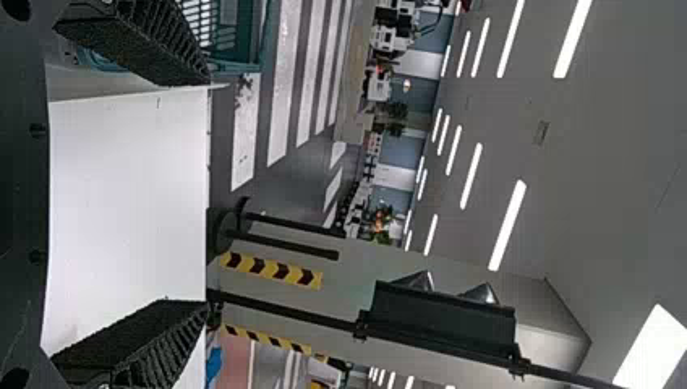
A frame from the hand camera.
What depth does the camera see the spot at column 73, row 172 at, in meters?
0.40 meters
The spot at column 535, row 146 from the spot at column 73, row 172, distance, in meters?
4.32 meters
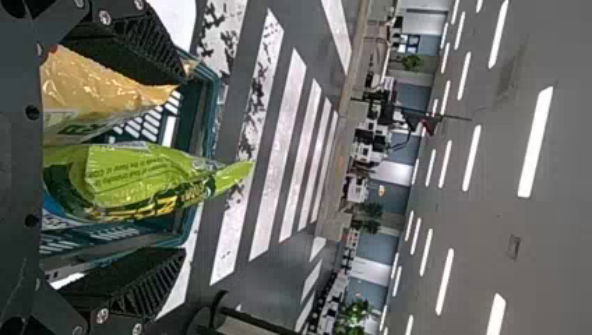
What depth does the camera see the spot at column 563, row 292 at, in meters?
2.44 meters
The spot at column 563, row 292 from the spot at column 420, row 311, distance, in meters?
5.20 meters
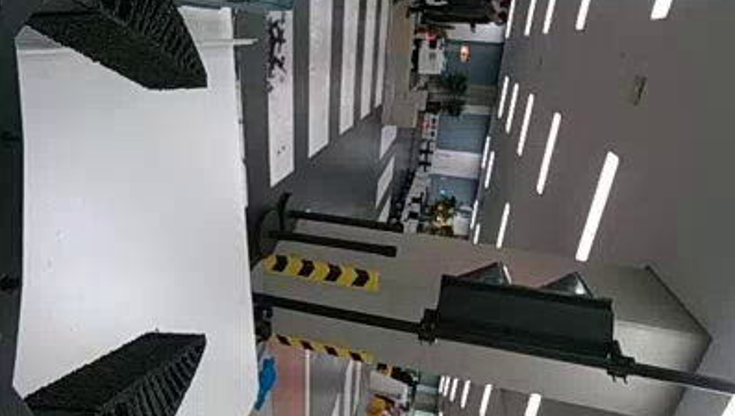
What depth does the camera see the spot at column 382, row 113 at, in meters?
6.62 meters
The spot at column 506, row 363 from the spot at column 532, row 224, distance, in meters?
4.44 meters
